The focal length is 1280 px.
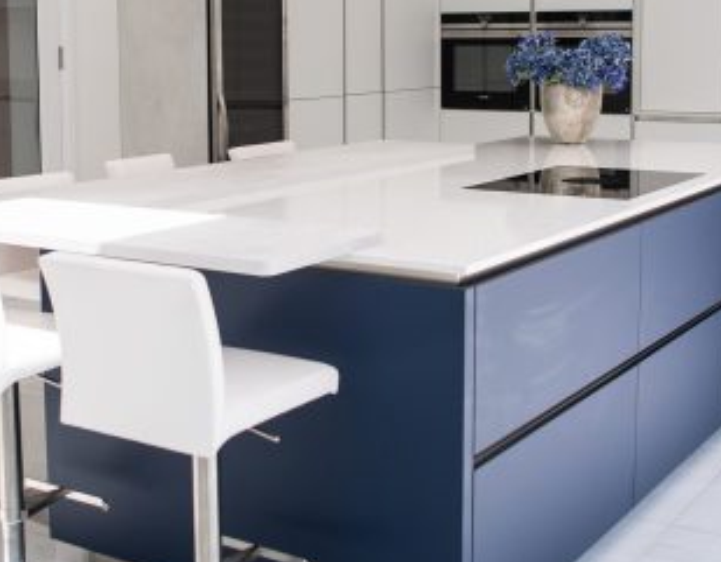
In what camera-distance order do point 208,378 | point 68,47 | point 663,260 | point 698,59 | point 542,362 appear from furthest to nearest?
point 698,59 > point 68,47 > point 663,260 > point 542,362 > point 208,378

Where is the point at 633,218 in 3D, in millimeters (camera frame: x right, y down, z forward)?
(759, -179, 3622)

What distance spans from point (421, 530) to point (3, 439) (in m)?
0.99

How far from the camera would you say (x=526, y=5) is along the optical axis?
7.78 m

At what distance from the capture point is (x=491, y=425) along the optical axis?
285 cm

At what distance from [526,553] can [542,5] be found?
523cm

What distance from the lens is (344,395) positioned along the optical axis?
2.87 m

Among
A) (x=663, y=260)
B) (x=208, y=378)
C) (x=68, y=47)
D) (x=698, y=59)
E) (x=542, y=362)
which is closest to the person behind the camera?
(x=208, y=378)

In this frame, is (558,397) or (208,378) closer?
(208,378)

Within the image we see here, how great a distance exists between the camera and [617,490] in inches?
141

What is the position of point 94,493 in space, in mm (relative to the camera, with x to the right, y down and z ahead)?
(-689, 547, 3342)

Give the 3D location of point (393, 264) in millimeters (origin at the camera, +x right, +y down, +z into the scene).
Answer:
(69, -36, 2744)

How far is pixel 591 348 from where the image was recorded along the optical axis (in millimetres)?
3336

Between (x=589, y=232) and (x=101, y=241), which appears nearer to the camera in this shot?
(x=101, y=241)

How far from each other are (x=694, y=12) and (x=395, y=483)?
5.24 meters

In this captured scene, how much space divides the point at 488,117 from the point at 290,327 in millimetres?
5291

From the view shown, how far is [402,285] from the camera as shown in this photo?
108 inches

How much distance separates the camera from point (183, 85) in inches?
242

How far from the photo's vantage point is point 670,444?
4.00 metres

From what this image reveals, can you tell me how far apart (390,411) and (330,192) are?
1079 millimetres

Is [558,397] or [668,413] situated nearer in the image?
[558,397]

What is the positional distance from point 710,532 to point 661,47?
4.35 metres

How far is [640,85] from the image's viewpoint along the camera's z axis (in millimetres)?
7576
